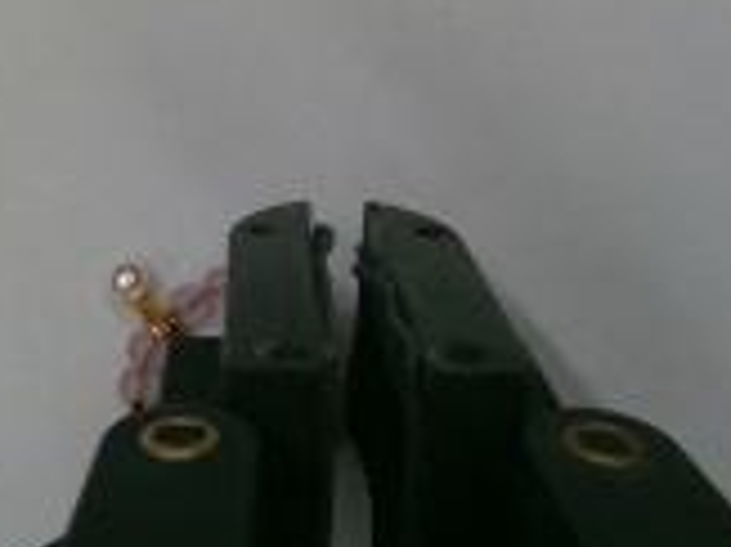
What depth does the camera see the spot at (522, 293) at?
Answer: 117 millimetres
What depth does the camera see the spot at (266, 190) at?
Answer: 120 millimetres
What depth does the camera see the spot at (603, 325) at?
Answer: 117 millimetres
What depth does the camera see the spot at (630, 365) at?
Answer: 115 millimetres
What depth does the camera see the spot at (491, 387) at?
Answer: 72 millimetres
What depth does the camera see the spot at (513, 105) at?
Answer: 125 millimetres
